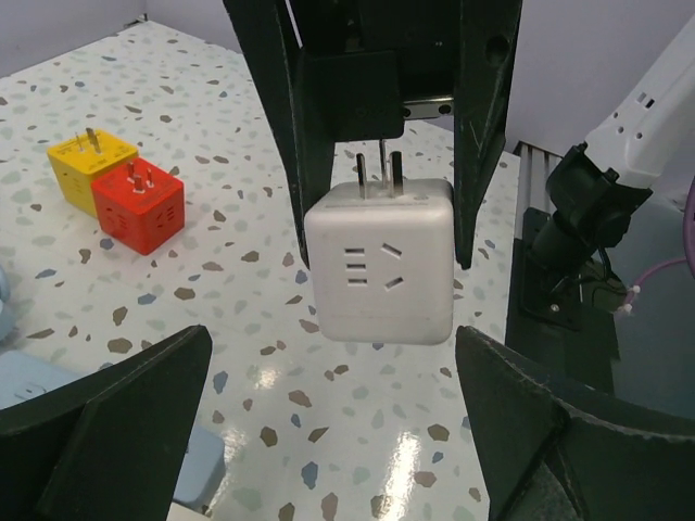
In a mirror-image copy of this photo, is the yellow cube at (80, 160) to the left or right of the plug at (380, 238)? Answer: Right
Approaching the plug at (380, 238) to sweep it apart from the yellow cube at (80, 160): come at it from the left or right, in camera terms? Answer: Left
